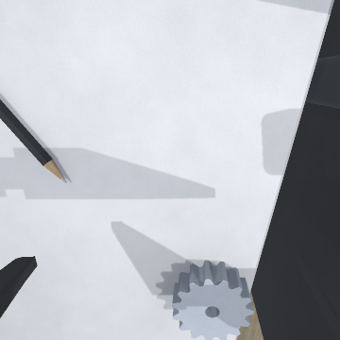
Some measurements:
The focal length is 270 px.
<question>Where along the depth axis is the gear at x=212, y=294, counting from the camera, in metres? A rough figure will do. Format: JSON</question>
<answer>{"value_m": 0.16}</answer>
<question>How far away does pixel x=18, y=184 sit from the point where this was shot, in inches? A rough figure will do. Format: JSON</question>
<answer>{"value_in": 7}</answer>
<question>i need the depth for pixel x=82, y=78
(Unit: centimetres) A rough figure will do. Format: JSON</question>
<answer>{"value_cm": 14}</answer>
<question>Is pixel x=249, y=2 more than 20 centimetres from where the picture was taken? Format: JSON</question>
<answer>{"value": false}</answer>
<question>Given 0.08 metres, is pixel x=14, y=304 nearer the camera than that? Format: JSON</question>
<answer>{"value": false}</answer>
